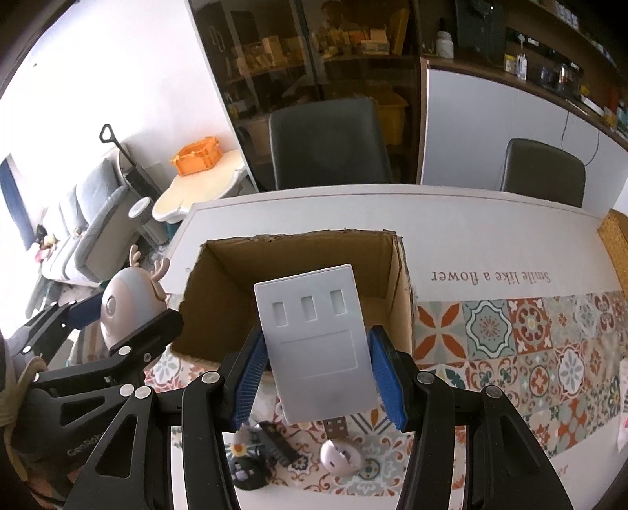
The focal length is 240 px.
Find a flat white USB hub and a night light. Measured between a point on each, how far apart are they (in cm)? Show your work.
Flat white USB hub: pixel (318, 345), depth ~ 10.9 cm
Night light: pixel (125, 309), depth ~ 10.9 cm
Offset across the image ~ 11.5 cm
Depth offset = 10.9 - 10.9 = 0.0 cm
Straight-line distance = sqrt(offset across the image**2 + depth offset**2) = sqrt(11.5**2 + 0.0**2) = 11.5 cm
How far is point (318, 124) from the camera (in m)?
0.699
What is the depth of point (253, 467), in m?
0.228
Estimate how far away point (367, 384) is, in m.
0.107
